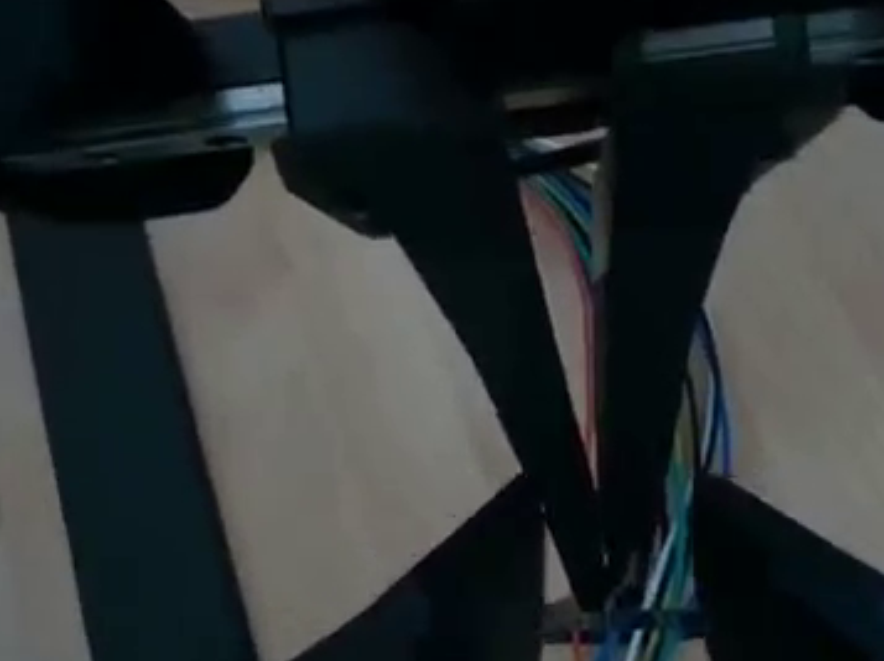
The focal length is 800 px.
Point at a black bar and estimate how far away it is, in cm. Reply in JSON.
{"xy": [169, 632], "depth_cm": 27.3}
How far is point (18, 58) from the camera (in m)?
0.098
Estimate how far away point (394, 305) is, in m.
0.296
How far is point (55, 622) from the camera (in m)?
0.281
